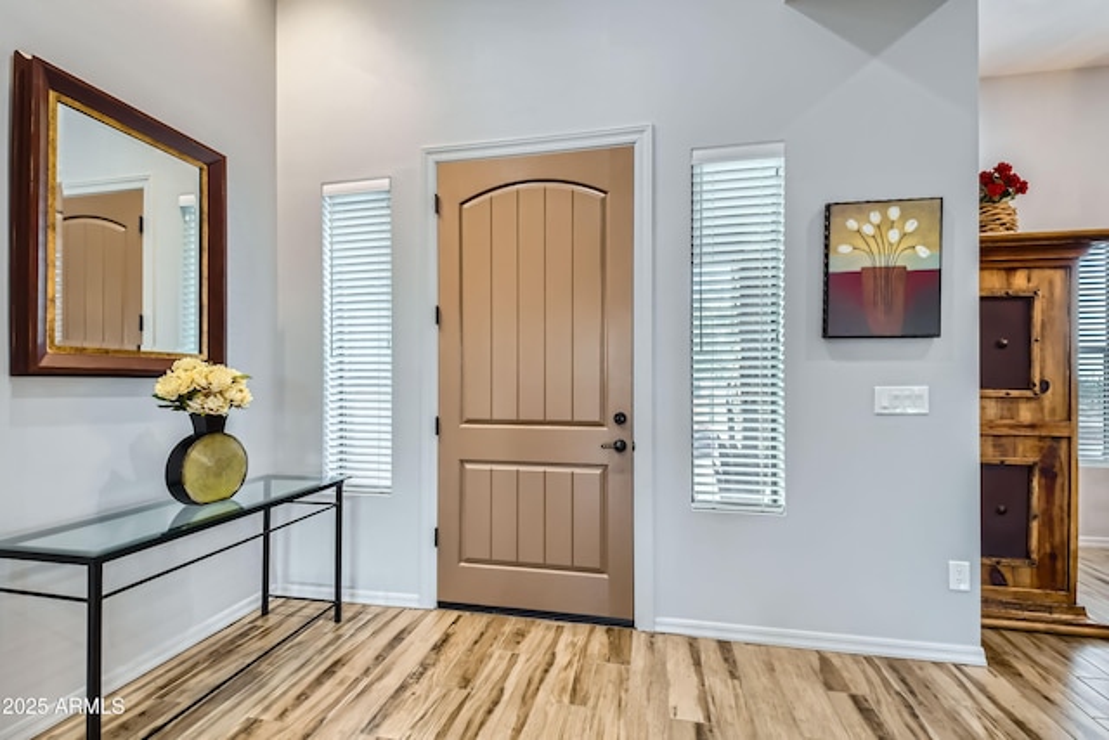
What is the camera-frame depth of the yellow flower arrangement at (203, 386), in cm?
204.1
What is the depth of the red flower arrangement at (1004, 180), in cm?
271.3
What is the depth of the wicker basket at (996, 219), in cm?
266.6
